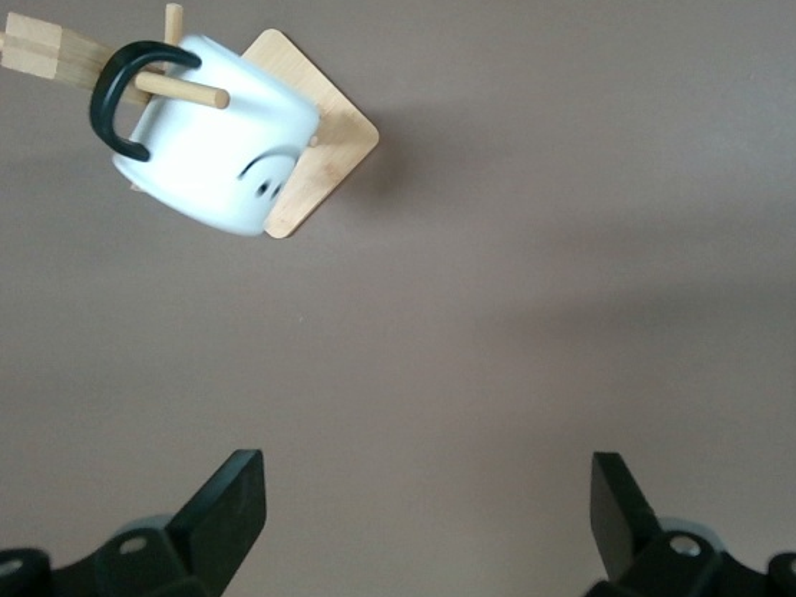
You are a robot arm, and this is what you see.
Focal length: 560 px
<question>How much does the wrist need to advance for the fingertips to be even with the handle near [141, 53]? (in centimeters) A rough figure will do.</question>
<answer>about 12 centimeters</answer>
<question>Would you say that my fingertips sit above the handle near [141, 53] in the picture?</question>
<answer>no</answer>
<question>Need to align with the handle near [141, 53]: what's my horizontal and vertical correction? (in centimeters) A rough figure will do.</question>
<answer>15 centimeters left; 16 centimeters up</answer>
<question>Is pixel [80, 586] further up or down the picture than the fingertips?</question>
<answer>down</answer>
